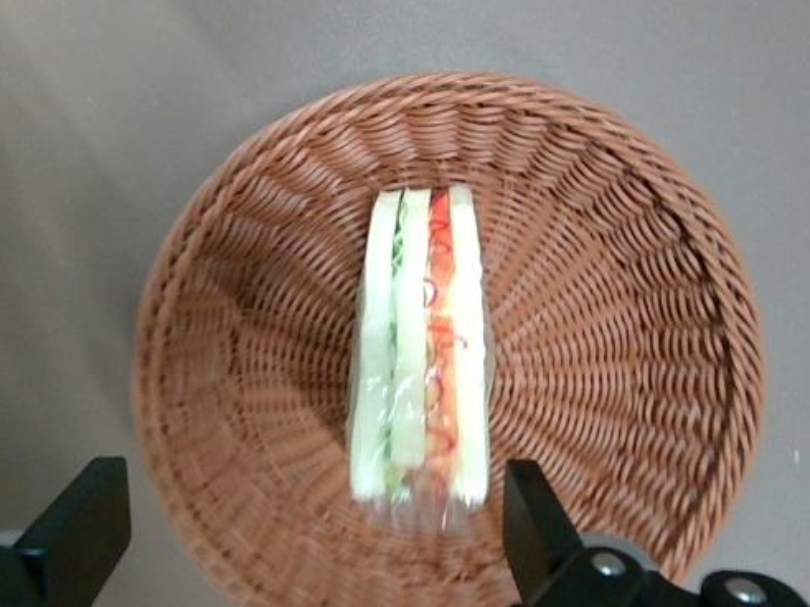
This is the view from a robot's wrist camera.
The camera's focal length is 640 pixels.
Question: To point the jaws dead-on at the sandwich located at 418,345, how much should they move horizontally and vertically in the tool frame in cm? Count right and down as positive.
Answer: (3.2, -0.5)

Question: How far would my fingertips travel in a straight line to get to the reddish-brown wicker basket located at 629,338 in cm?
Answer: 22.5

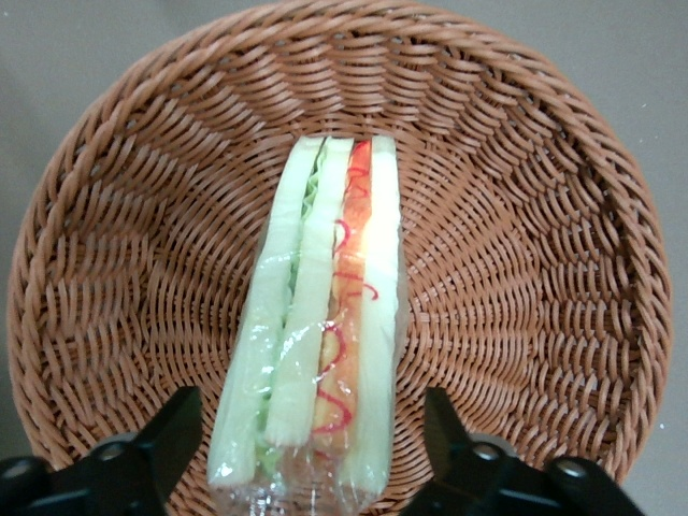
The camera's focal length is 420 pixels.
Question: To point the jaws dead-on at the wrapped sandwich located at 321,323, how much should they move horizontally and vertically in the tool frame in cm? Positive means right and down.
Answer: (0.4, -3.8)

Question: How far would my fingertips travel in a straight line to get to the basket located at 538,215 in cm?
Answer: 14.4

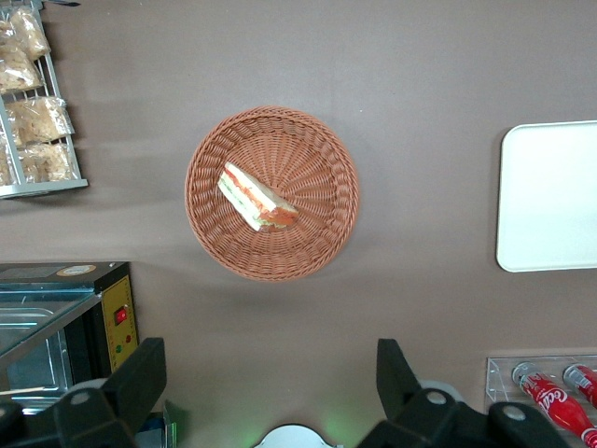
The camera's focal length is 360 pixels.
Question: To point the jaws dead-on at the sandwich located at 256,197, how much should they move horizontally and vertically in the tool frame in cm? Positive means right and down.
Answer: (-5.4, -3.4)

